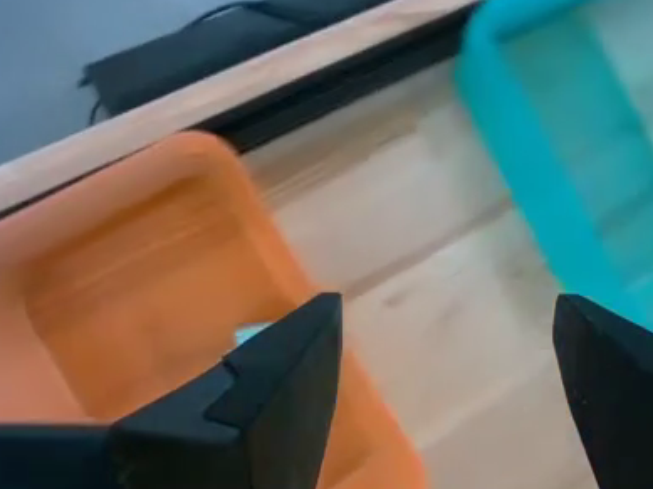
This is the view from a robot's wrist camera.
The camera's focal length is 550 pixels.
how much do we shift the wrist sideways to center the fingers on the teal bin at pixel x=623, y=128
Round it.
13 cm right
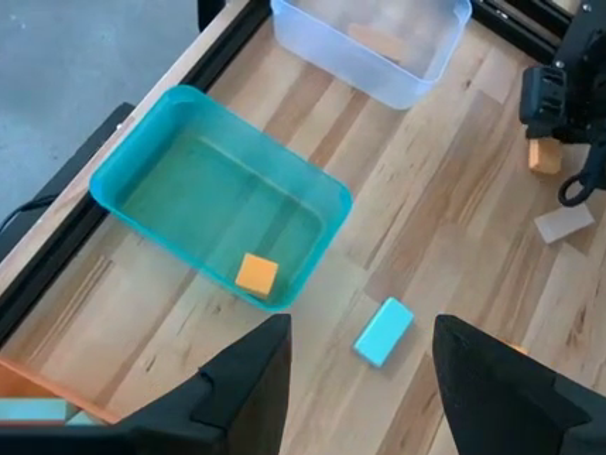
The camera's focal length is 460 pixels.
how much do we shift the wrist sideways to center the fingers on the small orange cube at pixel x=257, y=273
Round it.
7 cm left
